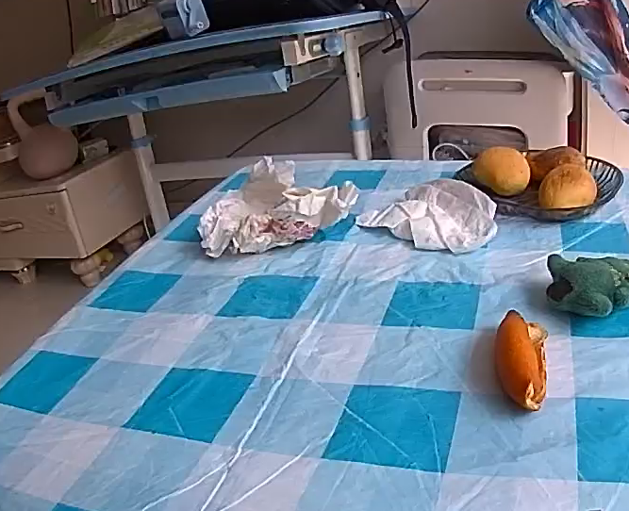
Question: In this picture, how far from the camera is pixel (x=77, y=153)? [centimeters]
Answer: 146.3 centimeters

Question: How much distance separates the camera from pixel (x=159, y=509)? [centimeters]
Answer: 22.0 centimeters

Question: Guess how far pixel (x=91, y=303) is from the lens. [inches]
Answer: 16.2 inches

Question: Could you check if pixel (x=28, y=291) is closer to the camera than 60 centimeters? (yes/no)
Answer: No

